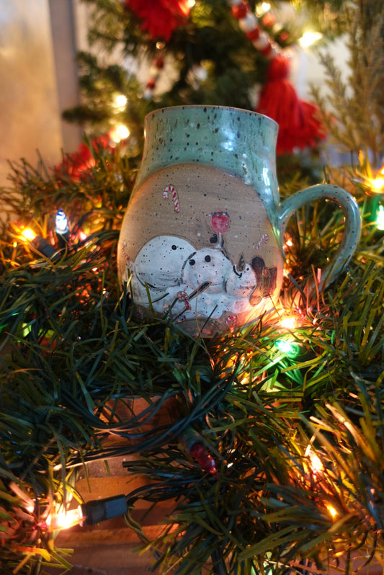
**Question:** Hey, how wide's the ceramic mug seen at column 213, row 218?
Options: 64 mm | 112 mm
**Answer:** 112 mm

**Question:** what is distance between the red tassel seen at column 289, row 110 and the mug handle seen at column 349, row 223
Options: 250 mm | 1182 mm | 115 mm | 544 mm
**Answer:** 250 mm

**Question:** Out of the red tassel seen at column 289, row 110 and the ceramic mug seen at column 213, row 218, which is closer in?
Options: the red tassel | the ceramic mug
**Answer:** the ceramic mug

**Question:** Check whether the width of the mug handle seen at column 349, row 223 is under 110 mm.
Options: Yes | No
**Answer:** Yes

**Question:** Give me the width of the red tassel seen at column 289, row 110, please.
Options: 224 mm | 48 mm | 81 mm | 134 mm
**Answer:** 48 mm

**Question:** Say the depth of the mug handle seen at column 349, row 223.
Options: 147 mm | 268 mm
**Answer:** 268 mm

